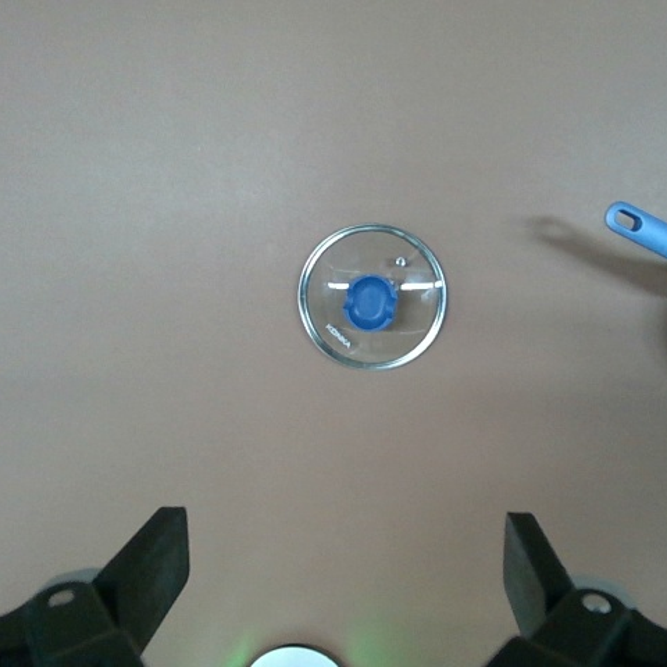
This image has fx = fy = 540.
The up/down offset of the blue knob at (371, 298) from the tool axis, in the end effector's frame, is 0.07 meters up.
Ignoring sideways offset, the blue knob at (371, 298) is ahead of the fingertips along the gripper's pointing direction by 0.43 meters.
